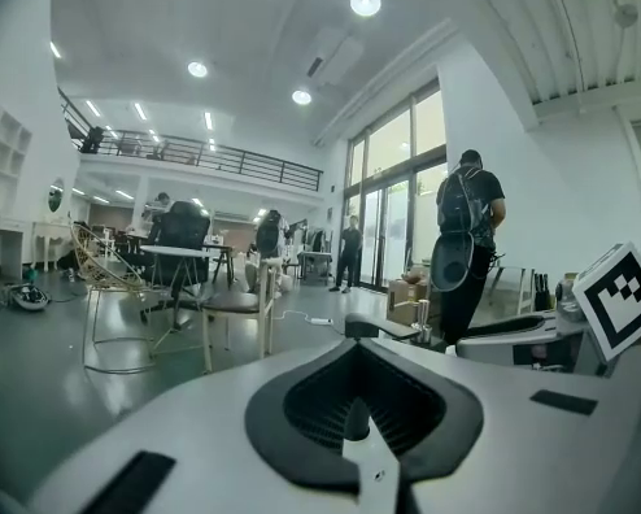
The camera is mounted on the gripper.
<question>Tell me the distance between the camera and point (195, 269).</question>
<answer>1.37 m</answer>
<question>What is the distance between point (175, 209) and point (371, 207), measured point to point?</question>
<answer>3.80 m</answer>
<question>For this photo, is point (270, 303) or point (371, 207) closer to the camera?</question>
<answer>point (270, 303)</answer>
<question>Which of the two, point (257, 99) or point (175, 209), is further from the camera?</question>
<answer>point (257, 99)</answer>
<question>Which object has the greater depth, point (363, 83) or point (221, 104)?</question>
<answer>point (221, 104)</answer>
<question>I want to know how far point (270, 303) is from point (195, 269).</question>
<answer>0.65 m</answer>
<question>How far from point (363, 83) is point (221, 104)?</question>
<answer>4.03 m</answer>
